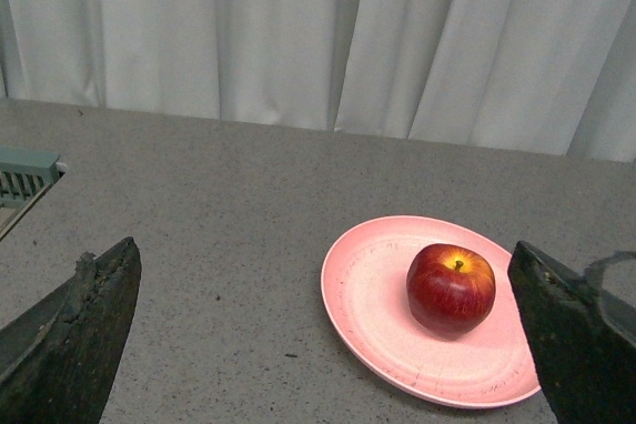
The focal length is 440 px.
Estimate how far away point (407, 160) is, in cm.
69.8
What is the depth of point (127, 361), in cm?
37.8
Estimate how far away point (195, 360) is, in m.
0.38
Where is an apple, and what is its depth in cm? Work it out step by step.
Location: (450, 278)
Opposite edges: (451, 244), (451, 335)
Span in pixels = 335 - 244 = 91 px
Real span ≈ 8.1 cm
Depth = focal length · real span / span in pixels = 440 · 8.1 / 91 = 39.2 cm
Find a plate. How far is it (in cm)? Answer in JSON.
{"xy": [482, 369], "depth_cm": 39.0}
